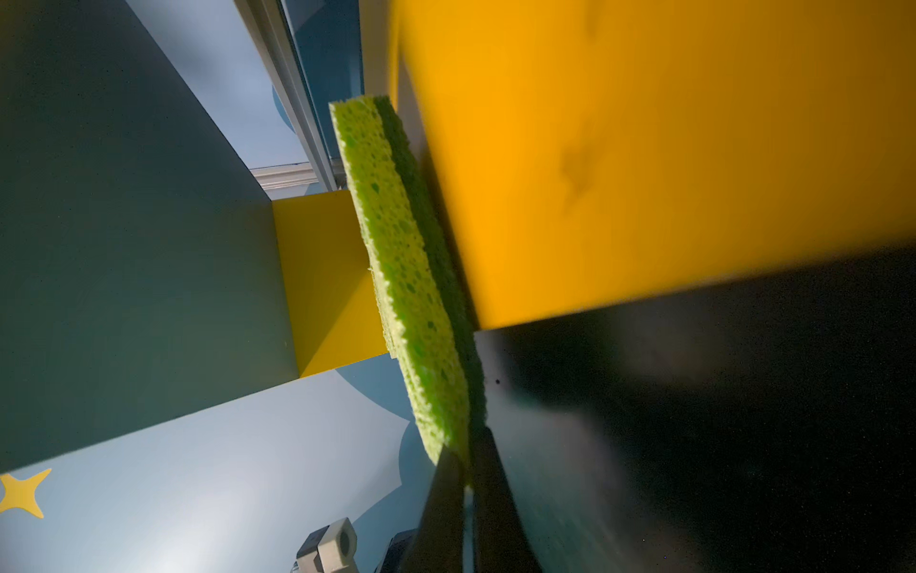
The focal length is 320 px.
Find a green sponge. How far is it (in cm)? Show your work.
Location: (443, 414)
Edges: (364, 96), (464, 461)
Apparent span = sqrt((464 - 364)**2 + (461 - 96)**2) = 378 px
Physical span ~ 11.2 cm
Depth = focal length * physical span / apparent span = 320 * 11.2 / 378 = 9.5 cm
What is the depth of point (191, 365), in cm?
16.2
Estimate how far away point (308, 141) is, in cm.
46.2
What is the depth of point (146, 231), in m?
0.15
